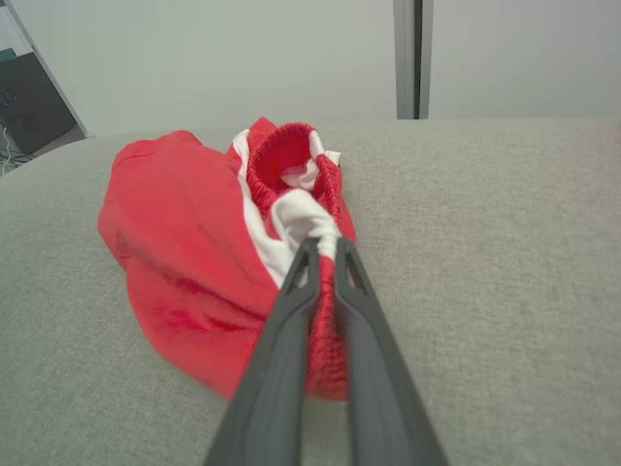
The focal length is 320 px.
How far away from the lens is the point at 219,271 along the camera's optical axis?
0.448ft

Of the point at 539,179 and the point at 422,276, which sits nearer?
the point at 422,276

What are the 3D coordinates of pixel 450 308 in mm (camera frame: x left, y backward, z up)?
(-72, -158, -39)

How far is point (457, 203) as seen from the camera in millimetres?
216

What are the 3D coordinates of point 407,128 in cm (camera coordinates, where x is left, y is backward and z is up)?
(-10.8, -34.7, 11.8)

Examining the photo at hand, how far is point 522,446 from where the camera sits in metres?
0.112

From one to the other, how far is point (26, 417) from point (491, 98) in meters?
0.716

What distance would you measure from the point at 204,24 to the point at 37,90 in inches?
75.89

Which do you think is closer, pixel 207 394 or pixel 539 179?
pixel 207 394

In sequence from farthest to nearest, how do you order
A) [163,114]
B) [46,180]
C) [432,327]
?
[163,114], [46,180], [432,327]

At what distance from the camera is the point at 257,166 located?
19.7cm

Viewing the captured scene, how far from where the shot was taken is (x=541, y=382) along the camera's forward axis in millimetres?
126

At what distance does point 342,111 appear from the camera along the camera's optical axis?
68.4 centimetres

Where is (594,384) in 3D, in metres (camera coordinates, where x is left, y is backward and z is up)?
(-0.117, -0.120, -0.063)

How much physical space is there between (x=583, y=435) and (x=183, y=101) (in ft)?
3.053

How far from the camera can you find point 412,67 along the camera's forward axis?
584 millimetres

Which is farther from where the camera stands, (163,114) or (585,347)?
(163,114)

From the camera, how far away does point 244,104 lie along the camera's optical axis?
2.495ft

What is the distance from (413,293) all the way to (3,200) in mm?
493

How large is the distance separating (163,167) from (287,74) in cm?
57.8

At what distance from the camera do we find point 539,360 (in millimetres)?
132

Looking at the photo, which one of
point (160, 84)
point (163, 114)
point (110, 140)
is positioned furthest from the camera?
point (163, 114)

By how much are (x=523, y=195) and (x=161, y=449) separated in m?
0.257
